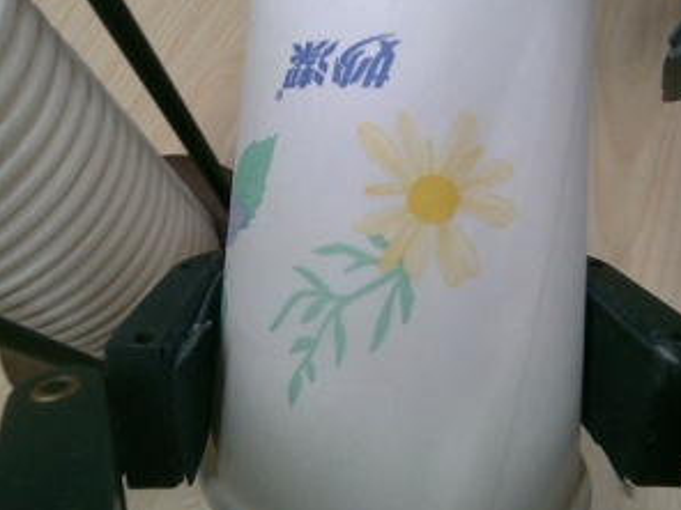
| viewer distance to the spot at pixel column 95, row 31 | 276 millimetres |
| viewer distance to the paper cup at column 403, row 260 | 55 millimetres |
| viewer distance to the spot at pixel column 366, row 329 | 55 millimetres |
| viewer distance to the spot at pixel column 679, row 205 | 169 millimetres |
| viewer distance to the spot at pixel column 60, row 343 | 120 millimetres |
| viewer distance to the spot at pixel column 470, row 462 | 54 millimetres |
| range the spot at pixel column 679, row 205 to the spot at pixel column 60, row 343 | 193 millimetres |
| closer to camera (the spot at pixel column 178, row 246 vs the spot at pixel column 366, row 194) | The spot at pixel column 366, row 194 |
